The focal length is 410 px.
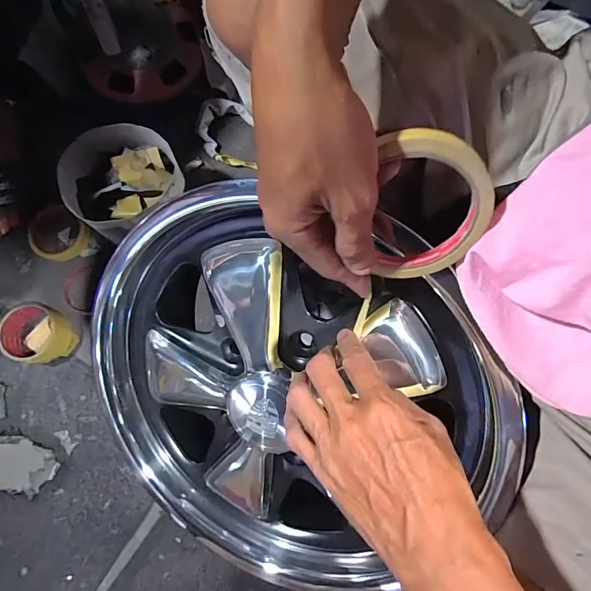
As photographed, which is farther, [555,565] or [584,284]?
[555,565]

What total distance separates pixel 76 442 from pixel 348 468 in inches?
20.40

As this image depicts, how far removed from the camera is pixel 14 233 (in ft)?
2.201

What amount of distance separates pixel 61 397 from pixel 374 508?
1.823 ft

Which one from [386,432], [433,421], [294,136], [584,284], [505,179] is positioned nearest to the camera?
[294,136]

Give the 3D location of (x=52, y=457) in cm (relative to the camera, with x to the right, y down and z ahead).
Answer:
(-36.2, 24.1, 60.3)

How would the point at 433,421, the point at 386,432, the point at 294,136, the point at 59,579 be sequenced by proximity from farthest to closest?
the point at 59,579 > the point at 433,421 > the point at 386,432 > the point at 294,136

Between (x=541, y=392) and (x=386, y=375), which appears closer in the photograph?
(x=541, y=392)

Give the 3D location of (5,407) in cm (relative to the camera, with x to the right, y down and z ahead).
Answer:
(-43.9, 17.0, 61.4)

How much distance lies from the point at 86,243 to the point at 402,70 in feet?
1.933

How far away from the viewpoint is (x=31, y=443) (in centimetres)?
60.8

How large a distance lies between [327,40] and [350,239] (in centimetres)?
9.9

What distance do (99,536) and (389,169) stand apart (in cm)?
63.5

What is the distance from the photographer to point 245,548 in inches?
17.17

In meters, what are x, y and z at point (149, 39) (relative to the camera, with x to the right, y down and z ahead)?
(-0.235, -0.412, 0.653)

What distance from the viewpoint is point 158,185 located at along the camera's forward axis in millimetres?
610

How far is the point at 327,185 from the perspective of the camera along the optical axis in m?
0.202

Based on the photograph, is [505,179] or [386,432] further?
[505,179]

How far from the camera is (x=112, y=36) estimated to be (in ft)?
2.060

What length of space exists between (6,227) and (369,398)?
685 millimetres

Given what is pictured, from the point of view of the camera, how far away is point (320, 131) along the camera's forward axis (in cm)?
18.3

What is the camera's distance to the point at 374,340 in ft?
1.097

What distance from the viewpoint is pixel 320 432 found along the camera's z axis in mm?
270
